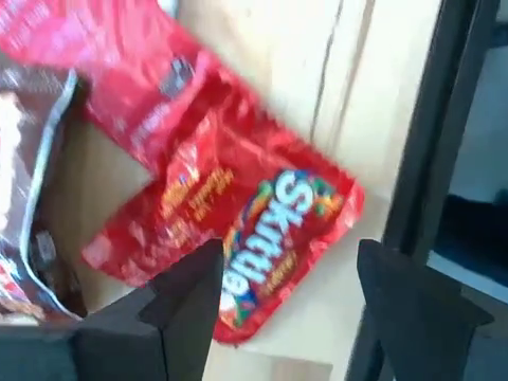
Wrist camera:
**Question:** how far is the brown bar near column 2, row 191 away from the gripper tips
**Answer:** 9.6 centimeters

